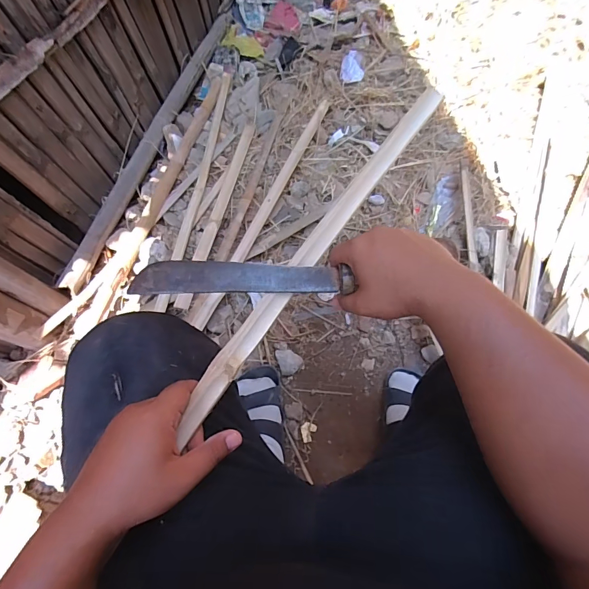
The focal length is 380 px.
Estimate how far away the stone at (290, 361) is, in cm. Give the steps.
Endpoints: (277, 362), (303, 362)
True size: about 5.4 cm
Apparent size = 303 - 277 = 26 px
Depth = focal length * true size / apparent size = 380 * 5.4 / 26 = 78.9 cm
